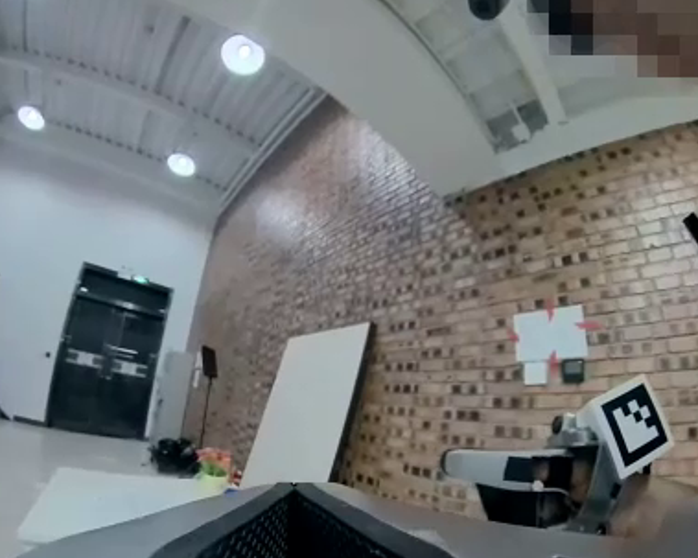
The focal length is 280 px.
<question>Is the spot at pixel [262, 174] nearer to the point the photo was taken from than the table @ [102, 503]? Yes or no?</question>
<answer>no</answer>
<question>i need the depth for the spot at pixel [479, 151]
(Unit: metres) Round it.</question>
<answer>Somewhere near 1.48 metres.</answer>
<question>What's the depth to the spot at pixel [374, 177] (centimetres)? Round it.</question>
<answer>Somewhere near 245 centimetres.</answer>
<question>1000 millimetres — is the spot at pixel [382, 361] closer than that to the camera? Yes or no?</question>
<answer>no</answer>
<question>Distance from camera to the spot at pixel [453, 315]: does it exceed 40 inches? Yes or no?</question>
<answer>yes</answer>
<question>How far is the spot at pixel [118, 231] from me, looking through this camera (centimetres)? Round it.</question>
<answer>The camera is 471 centimetres from the spot at pixel [118, 231].</answer>
